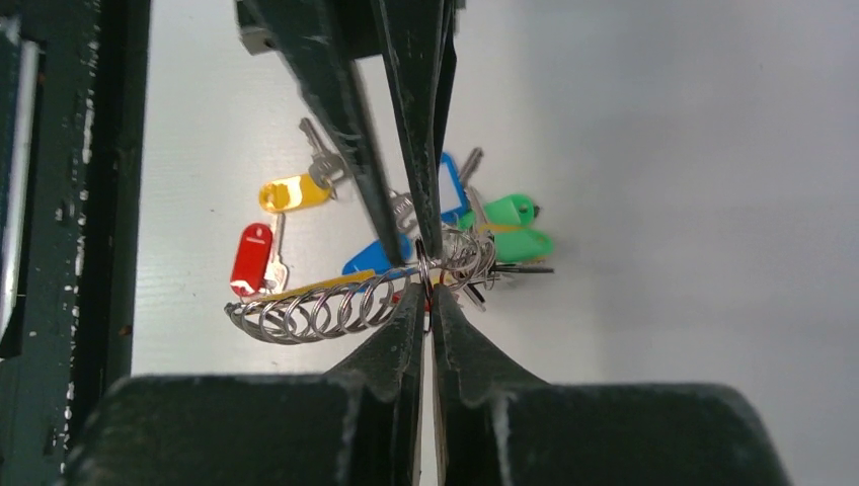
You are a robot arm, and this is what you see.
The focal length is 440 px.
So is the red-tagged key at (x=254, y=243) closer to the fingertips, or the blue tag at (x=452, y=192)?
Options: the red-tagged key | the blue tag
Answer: the blue tag
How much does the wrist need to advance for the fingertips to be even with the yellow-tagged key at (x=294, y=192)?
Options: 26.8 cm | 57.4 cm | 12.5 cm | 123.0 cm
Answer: 12.5 cm
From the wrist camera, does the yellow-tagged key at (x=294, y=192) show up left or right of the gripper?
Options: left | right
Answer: left
